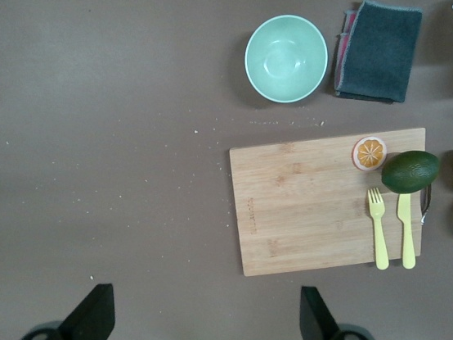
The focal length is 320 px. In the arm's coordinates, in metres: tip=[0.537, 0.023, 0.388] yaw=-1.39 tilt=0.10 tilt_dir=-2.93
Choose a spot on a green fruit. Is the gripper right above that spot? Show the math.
Green fruit: pixel (410, 170)
Going straight down, the gripper lands at: (221, 163)
Offset right in the picture: about 0.288 m
Offset up in the picture: about -0.002 m
Picture right, in the arm's axes = (cos(yaw), sin(yaw)) = (cos(-1.39), sin(-1.39)) = (0.180, -0.984)
Picture up, in the arm's axes = (-sin(yaw), cos(yaw)) = (0.984, 0.180)
Move = offset right * picture right + offset up * picture up = 0.288 * (0.180, -0.984) + (-0.002) * (0.984, 0.180) = (0.050, -0.284) m
Goal = tip + move = (0.537, 0.023) + (0.050, -0.284) = (0.587, -0.261) m
Length of the move = sqrt(0.050^2 + (-0.284)^2) = 0.288 m
Lined up (within 0.02 m)? 0.288 >= 0.02, so no
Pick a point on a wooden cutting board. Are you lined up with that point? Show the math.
Wooden cutting board: pixel (300, 191)
Going straight down, the gripper lands at: (221, 163)
Offset right in the picture: about 0.135 m
Offset up in the picture: about -0.048 m
Picture right, in the arm's axes = (cos(yaw), sin(yaw)) = (cos(-1.39), sin(-1.39)) = (0.180, -0.984)
Picture up, in the arm's axes = (-sin(yaw), cos(yaw)) = (0.984, 0.180)
Move = offset right * picture right + offset up * picture up = 0.135 * (0.180, -0.984) + (-0.048) * (0.984, 0.180) = (-0.023, -0.141) m
Goal = tip + move = (0.537, 0.023) + (-0.023, -0.141) = (0.514, -0.118) m
Length of the move = sqrt((-0.023)^2 + (-0.141)^2) = 0.143 m
Lined up (within 0.02 m)? 0.143 >= 0.02, so no
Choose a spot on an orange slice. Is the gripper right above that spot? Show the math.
Orange slice: pixel (370, 151)
Going straight down, the gripper lands at: (221, 163)
Offset right in the picture: about 0.247 m
Offset up in the picture: about 0.020 m
Picture right, in the arm's axes = (cos(yaw), sin(yaw)) = (cos(-1.39), sin(-1.39)) = (0.180, -0.984)
Picture up, in the arm's axes = (-sin(yaw), cos(yaw)) = (0.984, 0.180)
Move = offset right * picture right + offset up * picture up = 0.247 * (0.180, -0.984) + 0.020 * (0.984, 0.180) = (0.064, -0.239) m
Goal = tip + move = (0.537, 0.023) + (0.064, -0.239) = (0.601, -0.216) m
Length of the move = sqrt(0.064^2 + (-0.239)^2) = 0.247 m
Lined up (within 0.02 m)? 0.247 >= 0.02, so no
